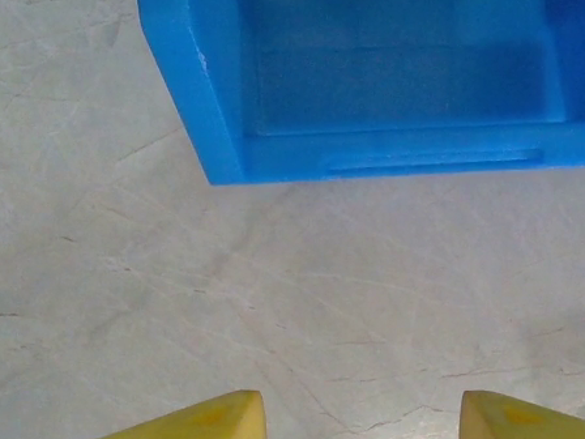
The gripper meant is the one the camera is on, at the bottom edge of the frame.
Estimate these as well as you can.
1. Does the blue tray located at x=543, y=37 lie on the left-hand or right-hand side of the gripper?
right
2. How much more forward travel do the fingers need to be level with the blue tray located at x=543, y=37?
approx. 16.9 cm
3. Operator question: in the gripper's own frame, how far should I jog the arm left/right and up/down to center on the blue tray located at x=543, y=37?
right by 8.1 cm, then up by 4.8 cm
